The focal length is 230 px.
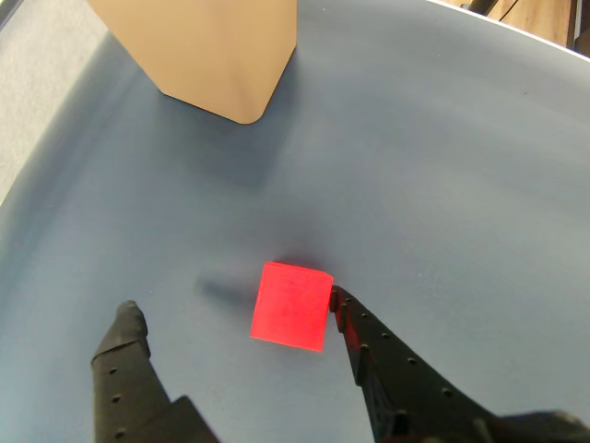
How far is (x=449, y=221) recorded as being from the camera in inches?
5.55

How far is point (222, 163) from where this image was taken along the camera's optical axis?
152mm

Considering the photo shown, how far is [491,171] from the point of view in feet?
0.47

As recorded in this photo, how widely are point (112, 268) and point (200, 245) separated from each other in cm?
6.0

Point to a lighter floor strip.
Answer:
(37,83)

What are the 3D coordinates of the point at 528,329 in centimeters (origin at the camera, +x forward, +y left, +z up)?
(13.2, -14.3, -6.4)

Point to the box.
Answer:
(207, 47)

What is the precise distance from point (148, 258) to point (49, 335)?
0.08 meters

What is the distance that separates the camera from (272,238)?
14.5 centimetres

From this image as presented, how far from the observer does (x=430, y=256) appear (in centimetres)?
13.9

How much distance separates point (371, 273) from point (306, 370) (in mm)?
69

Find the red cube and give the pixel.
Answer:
[292,305]

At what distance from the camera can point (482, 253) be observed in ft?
0.45

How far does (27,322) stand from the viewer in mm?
146

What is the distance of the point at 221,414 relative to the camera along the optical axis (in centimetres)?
13.5

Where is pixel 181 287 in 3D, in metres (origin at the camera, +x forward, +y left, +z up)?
(0.144, 0.068, -0.042)

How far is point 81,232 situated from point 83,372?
89mm
